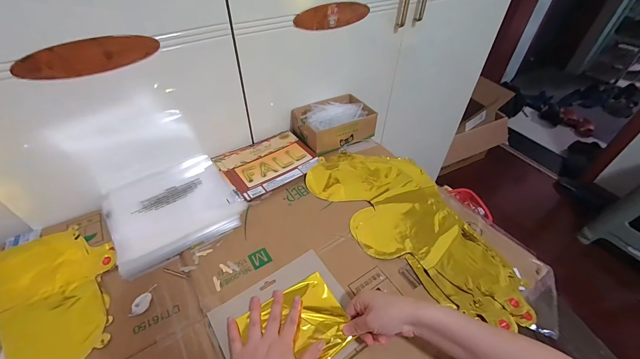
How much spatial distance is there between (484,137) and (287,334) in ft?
6.28

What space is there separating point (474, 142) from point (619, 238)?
0.86 metres

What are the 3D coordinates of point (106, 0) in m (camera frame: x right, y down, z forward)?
(-0.435, -0.365, 0.583)

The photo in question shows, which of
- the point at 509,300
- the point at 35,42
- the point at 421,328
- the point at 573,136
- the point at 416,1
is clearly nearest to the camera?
the point at 421,328

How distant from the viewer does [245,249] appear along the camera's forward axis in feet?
1.69

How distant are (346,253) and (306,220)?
0.345 feet

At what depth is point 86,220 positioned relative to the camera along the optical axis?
0.56 meters

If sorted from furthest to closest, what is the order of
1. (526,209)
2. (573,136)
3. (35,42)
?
(573,136), (526,209), (35,42)

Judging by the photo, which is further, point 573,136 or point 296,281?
point 573,136

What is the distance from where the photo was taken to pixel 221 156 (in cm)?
69.5

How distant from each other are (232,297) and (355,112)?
1.691 ft

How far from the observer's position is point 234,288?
0.46 meters

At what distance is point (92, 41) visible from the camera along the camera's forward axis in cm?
43.7

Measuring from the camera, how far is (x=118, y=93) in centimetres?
52.6

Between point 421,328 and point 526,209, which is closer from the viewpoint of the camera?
point 421,328

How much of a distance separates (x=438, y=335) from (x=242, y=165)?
50.6 cm

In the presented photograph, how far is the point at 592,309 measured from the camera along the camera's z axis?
4.969 feet

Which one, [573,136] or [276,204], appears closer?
[276,204]

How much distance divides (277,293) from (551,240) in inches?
71.65

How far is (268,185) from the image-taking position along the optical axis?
24.50 inches

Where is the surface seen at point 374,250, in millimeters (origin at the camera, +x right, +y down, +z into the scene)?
(98, 128, 513)

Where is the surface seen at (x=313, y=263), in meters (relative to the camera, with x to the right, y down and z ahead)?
(-0.011, 0.146, 0.496)

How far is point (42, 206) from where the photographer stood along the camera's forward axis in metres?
0.54
